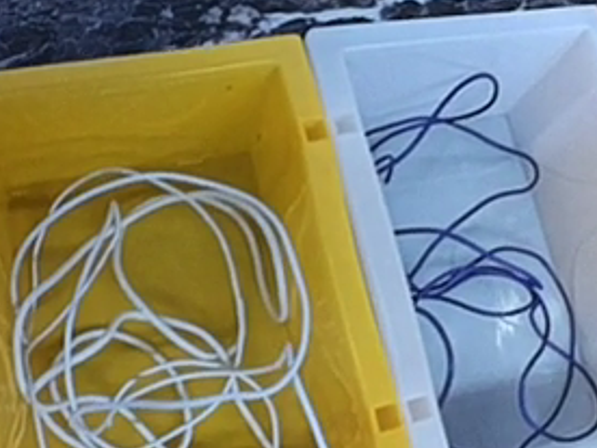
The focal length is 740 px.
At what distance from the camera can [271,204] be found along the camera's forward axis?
0.266 m

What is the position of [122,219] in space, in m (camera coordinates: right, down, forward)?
(-0.064, -0.001, 0.264)

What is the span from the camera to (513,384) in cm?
29.2

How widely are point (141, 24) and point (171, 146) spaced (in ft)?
0.266

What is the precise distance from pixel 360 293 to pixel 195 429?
0.092 meters

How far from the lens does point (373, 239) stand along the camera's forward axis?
219mm

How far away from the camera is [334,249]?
8.53 inches

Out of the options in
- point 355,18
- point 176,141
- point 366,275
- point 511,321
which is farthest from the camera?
point 355,18

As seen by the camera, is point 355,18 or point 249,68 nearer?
point 249,68

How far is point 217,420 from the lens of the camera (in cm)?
26.5

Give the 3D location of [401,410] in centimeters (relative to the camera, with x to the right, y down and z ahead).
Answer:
(2.9, 5.3, 20.6)

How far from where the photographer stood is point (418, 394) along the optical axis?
208 mm

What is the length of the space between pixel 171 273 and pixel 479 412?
133 millimetres

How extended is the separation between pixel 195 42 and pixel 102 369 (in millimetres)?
146

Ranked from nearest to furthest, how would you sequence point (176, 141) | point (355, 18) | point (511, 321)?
point (176, 141) < point (511, 321) < point (355, 18)

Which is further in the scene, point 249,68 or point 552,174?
point 552,174

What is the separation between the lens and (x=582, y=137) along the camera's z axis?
27.5cm

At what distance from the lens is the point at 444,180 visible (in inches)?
12.24

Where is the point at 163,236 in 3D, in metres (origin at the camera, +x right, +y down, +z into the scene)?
(-0.051, 0.005, 0.280)

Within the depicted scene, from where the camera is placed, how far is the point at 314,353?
23.7 centimetres

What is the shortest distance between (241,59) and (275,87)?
1.5 centimetres

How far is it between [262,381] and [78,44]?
162 millimetres

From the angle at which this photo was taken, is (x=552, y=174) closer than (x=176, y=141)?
No
